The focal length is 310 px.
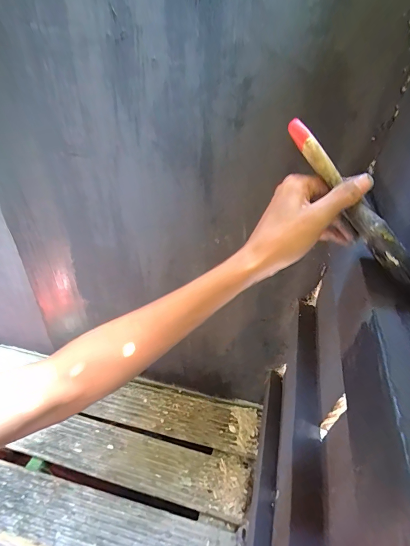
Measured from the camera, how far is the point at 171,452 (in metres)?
0.93

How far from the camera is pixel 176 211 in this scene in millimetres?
663

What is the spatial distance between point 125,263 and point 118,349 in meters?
0.47

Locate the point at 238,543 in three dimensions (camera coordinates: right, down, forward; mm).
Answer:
(86, 696, 781)

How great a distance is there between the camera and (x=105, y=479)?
2.882 feet

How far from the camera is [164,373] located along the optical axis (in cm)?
101.8

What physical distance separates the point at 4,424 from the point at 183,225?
0.49 metres

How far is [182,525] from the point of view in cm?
80.5

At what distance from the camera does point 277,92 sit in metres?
0.49

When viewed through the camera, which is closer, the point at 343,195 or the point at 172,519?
the point at 343,195

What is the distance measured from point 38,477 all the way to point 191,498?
1.412 feet

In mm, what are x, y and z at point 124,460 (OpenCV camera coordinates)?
(-237, 554, 912)

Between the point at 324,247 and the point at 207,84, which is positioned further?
the point at 324,247

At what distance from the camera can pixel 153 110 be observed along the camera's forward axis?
20.24 inches

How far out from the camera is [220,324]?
2.775ft

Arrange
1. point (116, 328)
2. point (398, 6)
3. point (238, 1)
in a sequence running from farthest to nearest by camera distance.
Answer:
point (238, 1), point (398, 6), point (116, 328)

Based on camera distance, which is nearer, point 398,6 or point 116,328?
point 116,328

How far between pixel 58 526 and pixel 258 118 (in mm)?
1043

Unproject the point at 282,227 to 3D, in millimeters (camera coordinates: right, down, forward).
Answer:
(73, -43, 292)

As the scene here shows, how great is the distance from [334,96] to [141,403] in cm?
98.2

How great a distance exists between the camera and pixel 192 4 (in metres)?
0.45

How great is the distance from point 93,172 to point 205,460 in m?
0.84

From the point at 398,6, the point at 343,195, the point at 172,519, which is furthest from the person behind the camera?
the point at 172,519
